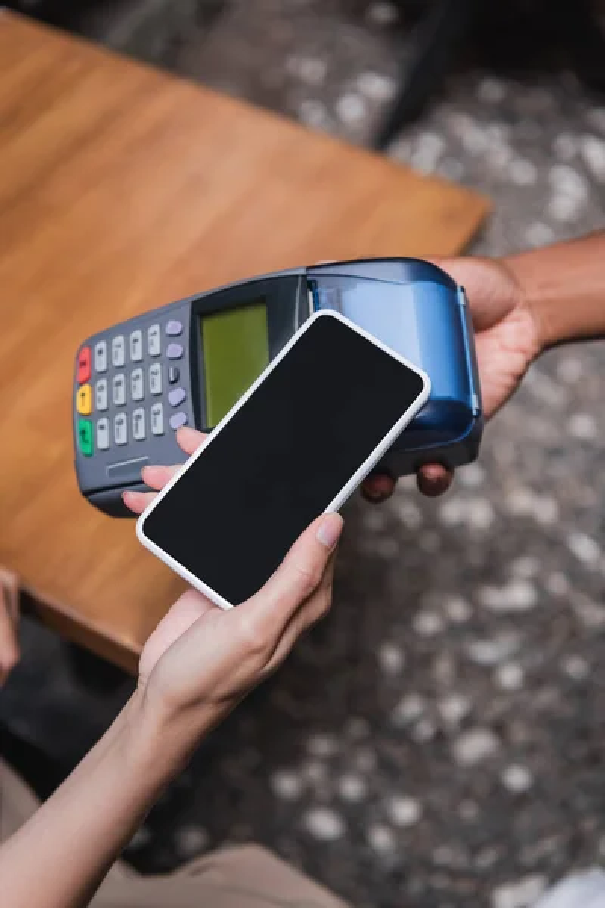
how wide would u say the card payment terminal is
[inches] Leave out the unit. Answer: 3
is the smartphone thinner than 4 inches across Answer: Yep
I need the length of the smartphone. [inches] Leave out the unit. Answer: 5
